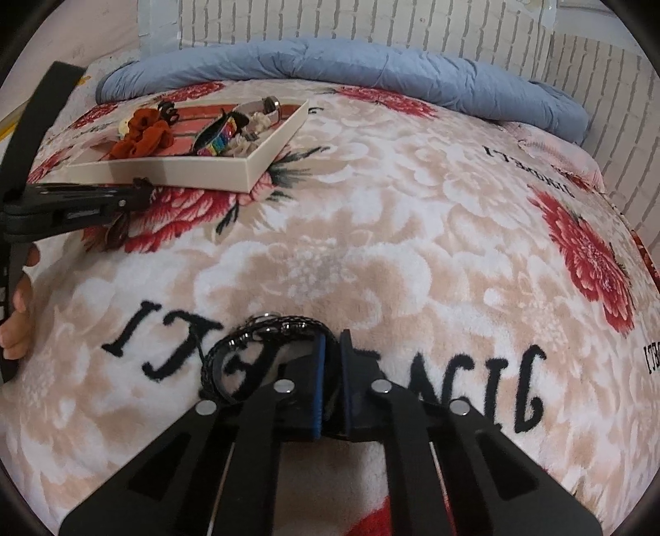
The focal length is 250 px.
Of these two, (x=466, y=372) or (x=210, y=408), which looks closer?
(x=210, y=408)

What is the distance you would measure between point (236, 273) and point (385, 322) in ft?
0.33

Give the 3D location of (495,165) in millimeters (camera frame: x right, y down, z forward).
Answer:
(274, -176, 332)

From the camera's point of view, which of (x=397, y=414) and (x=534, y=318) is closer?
(x=397, y=414)

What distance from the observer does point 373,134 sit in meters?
0.32

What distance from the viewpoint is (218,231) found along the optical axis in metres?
0.18

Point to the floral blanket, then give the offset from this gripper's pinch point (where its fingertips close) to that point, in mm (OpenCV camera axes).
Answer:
(371, 231), offset (30, -66, 61)

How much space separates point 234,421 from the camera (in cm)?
6.6

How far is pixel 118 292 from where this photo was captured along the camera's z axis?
0.14 m

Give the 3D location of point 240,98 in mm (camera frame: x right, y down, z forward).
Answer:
(-154, -292, 340)

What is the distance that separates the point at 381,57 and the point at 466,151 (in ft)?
1.62

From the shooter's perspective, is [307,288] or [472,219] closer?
[307,288]

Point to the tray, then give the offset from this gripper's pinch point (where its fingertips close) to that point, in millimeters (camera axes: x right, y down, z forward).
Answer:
(206, 173), offset (-113, -124, 69)

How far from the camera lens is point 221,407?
67 mm

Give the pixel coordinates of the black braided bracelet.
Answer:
(264,330)

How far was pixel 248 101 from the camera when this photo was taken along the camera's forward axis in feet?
1.12

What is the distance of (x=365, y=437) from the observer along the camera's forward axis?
0.214 feet

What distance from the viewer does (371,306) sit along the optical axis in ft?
0.48

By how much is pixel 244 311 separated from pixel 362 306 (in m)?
0.07

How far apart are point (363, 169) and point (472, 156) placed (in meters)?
0.22
